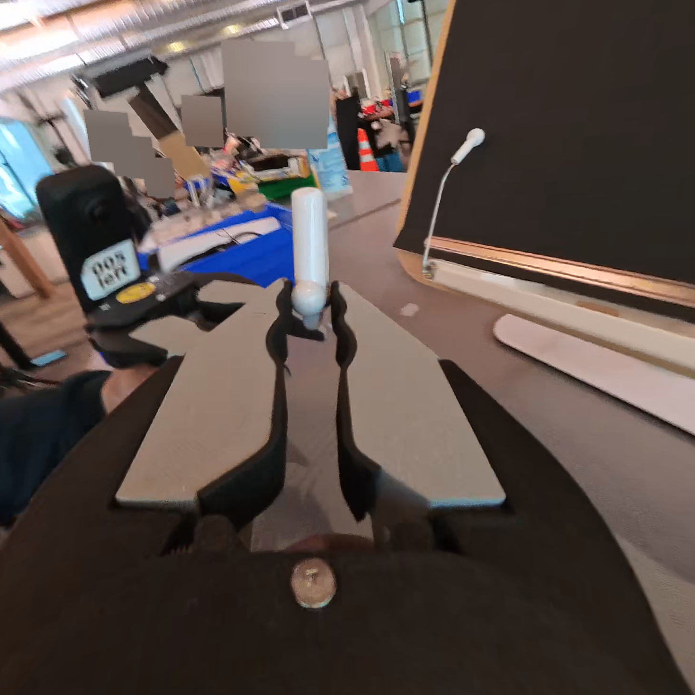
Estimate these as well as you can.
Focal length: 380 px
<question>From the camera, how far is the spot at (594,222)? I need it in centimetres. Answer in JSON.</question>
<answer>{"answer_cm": 19.3}</answer>
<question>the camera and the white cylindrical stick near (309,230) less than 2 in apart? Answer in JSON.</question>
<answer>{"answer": false}</answer>
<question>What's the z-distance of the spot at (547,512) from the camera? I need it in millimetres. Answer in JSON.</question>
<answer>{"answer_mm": 68}</answer>
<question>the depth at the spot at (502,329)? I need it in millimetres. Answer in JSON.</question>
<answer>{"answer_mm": 338}</answer>
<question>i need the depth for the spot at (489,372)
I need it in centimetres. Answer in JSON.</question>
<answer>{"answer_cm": 30.5}</answer>
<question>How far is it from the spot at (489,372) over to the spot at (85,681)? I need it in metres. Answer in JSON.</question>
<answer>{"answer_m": 0.296}</answer>
